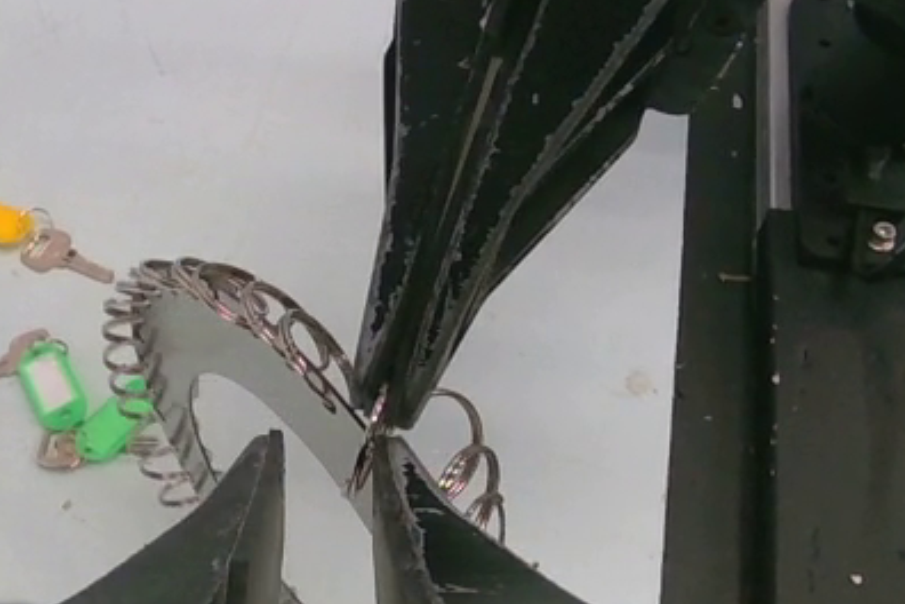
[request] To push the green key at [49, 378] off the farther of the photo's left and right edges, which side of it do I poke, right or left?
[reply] Left
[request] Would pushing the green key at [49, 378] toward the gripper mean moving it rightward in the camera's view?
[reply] Yes
